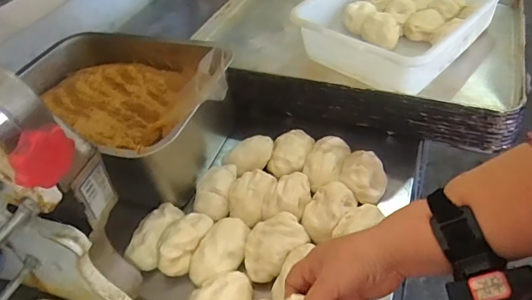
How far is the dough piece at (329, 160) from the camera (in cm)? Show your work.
Opposite edges: (340, 138), (311, 192)
True span ≈ 9.4 cm
Span in the image = √((340 − 311)² + (192 − 138)²) = 61 px
Focal length ≈ 430 px
Distance = focal length × true span / span in the image = 430 × 9.4 / 61 = 66.3 cm
